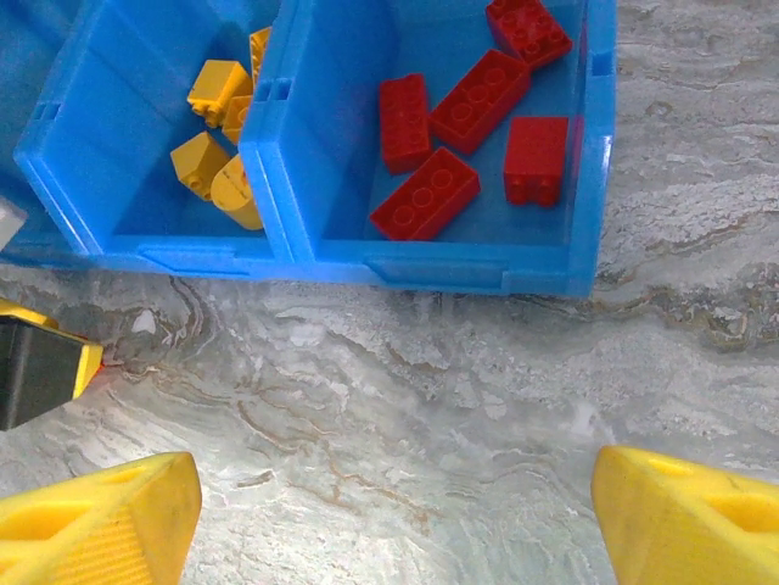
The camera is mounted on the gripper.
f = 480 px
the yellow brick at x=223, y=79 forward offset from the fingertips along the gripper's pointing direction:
325 mm
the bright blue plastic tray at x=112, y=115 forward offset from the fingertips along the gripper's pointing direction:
256 mm
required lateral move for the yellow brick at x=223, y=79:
left
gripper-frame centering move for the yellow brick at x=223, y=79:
127 mm left / 65 mm up
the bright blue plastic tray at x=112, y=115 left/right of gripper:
left
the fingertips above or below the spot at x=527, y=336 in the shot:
below
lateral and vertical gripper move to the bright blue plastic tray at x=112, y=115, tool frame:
180 mm left / 46 mm up
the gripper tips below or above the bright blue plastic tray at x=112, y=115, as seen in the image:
below
